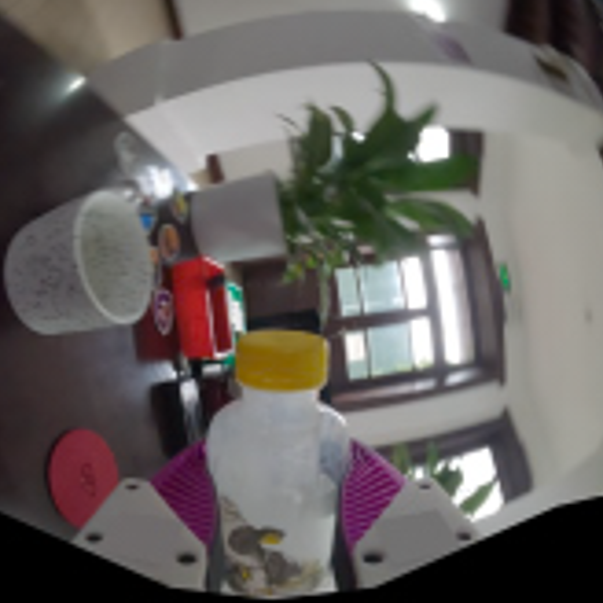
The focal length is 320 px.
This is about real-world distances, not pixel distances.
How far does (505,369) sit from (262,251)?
142.29 inches

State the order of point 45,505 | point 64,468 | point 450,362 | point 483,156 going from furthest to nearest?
point 450,362 > point 483,156 > point 64,468 > point 45,505

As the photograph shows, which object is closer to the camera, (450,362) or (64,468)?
(64,468)

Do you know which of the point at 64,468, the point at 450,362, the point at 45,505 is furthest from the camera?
the point at 450,362

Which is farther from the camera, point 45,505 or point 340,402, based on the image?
point 340,402

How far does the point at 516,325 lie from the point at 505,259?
0.77 meters

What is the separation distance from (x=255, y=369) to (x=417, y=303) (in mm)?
3758

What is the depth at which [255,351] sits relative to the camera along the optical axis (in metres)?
0.10

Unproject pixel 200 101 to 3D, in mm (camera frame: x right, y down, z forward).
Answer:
(-354, -744, 975)

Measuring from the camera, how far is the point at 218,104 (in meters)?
1.02

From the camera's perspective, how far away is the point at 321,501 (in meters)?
0.10

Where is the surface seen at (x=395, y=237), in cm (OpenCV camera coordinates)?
(14.0, -9.5, 45.6)

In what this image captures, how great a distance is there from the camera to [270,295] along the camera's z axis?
3735 millimetres

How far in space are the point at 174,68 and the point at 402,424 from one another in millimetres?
3549

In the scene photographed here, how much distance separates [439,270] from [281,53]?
325.7cm

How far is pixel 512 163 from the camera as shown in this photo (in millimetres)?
2654

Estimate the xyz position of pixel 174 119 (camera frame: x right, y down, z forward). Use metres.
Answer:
(-0.479, -0.720, 1.041)

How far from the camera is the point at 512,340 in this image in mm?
3108

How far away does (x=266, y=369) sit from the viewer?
0.339 ft

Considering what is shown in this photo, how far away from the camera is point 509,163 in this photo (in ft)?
8.93

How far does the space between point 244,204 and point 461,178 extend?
38.2 centimetres

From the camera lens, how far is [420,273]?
3.62m

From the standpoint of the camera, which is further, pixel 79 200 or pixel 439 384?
pixel 439 384
